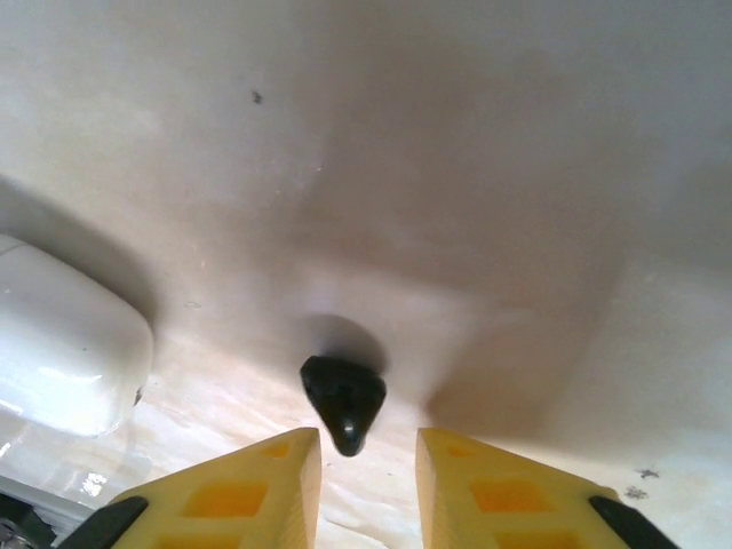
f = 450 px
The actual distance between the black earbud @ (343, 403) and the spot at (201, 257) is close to 0.037 meters.
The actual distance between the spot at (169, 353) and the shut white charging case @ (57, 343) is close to 0.027 meters.
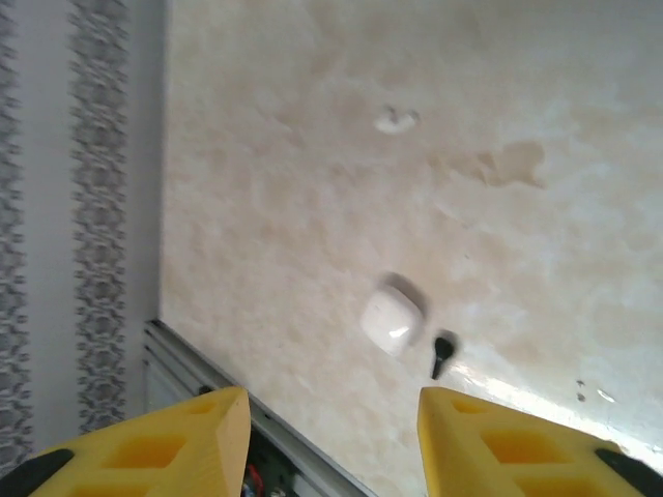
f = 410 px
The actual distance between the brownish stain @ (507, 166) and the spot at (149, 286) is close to 0.627 meters.
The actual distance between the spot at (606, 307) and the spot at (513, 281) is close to 0.050 meters.
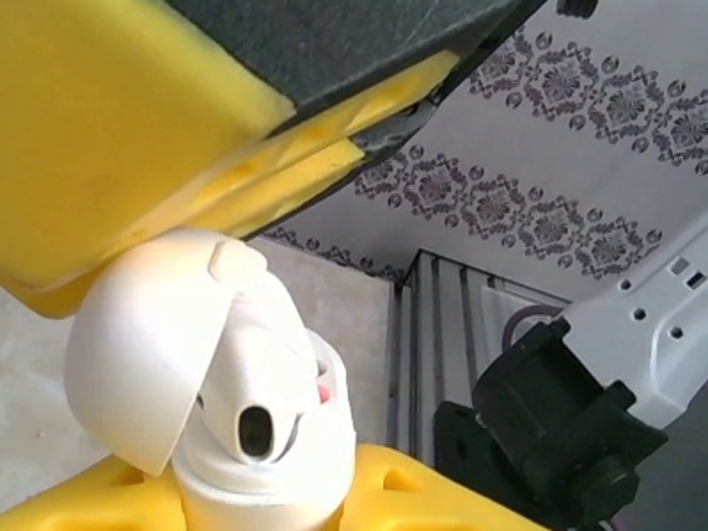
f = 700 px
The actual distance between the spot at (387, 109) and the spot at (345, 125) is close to 0.009 meters.
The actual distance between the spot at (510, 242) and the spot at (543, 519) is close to 0.358 meters.
